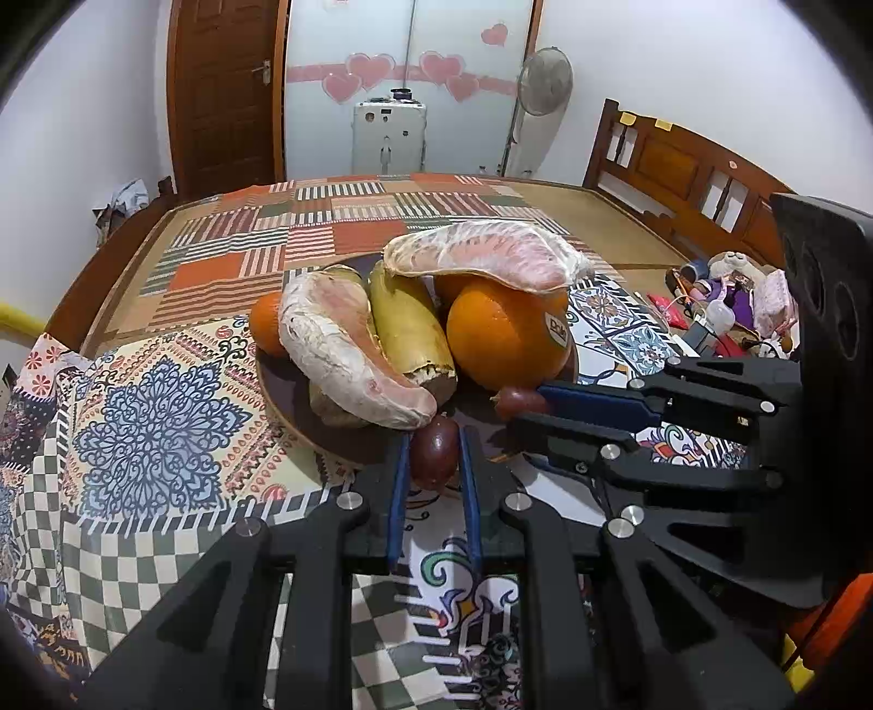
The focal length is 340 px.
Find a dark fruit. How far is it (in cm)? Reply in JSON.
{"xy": [435, 451], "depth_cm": 11.0}
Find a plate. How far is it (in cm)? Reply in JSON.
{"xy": [284, 415], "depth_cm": 14.3}
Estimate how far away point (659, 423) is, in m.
0.111
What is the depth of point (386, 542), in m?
0.068
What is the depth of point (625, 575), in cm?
4.9
